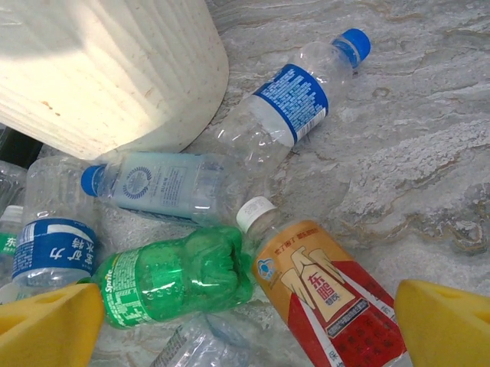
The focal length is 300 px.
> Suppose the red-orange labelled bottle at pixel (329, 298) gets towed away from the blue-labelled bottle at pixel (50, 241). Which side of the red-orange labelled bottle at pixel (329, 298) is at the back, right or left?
Left.
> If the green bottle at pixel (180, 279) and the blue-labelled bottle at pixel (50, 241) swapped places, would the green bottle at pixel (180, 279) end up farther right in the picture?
No.
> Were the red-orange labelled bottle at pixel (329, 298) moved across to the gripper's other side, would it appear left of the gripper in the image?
Yes.
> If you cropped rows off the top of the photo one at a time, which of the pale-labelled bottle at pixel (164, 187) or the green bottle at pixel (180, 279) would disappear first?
The pale-labelled bottle.
